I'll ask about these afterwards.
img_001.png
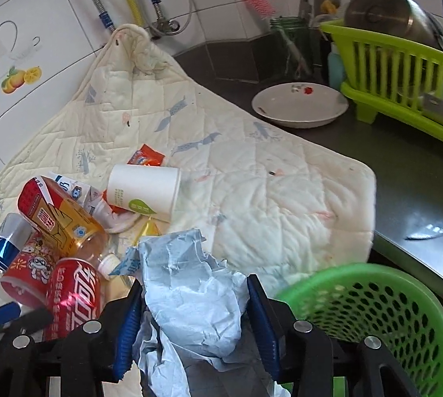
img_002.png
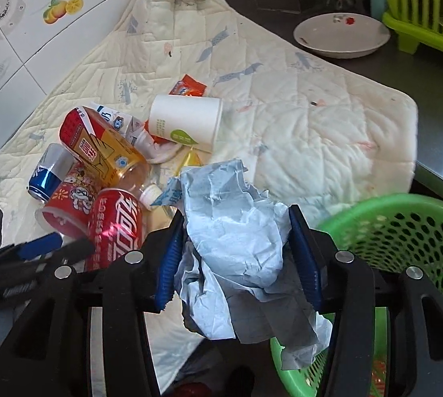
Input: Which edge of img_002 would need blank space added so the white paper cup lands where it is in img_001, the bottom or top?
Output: Top
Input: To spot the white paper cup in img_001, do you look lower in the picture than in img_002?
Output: Yes
